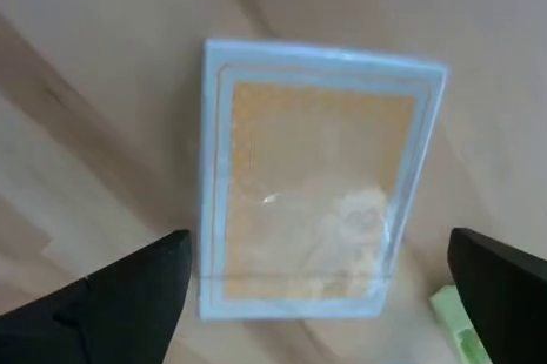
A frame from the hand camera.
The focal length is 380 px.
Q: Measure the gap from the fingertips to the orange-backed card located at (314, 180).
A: 0.02 metres.
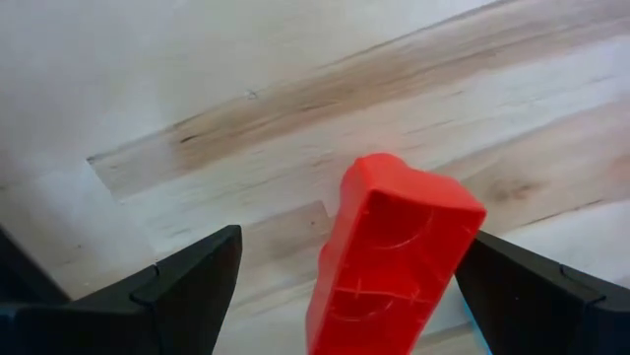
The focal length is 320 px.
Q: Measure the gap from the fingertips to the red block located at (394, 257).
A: 0.03 metres.
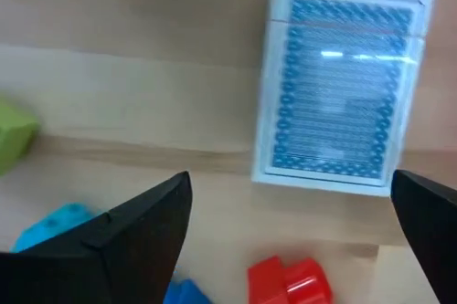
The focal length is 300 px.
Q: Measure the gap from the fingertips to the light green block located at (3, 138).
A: 0.14 metres.
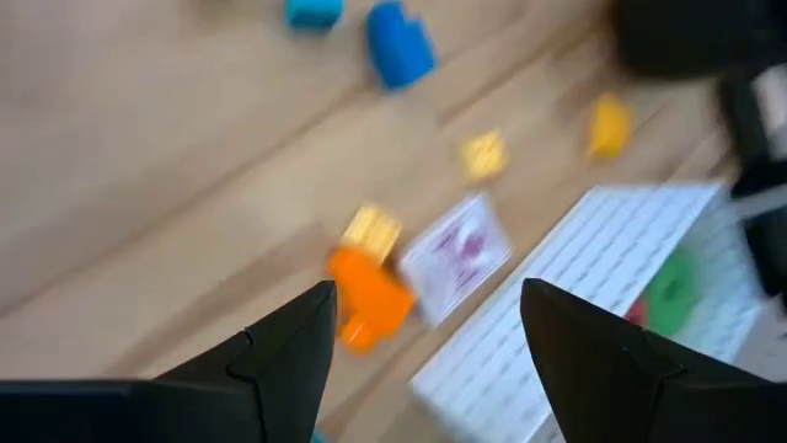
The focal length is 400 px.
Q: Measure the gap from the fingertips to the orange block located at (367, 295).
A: 0.18 metres.
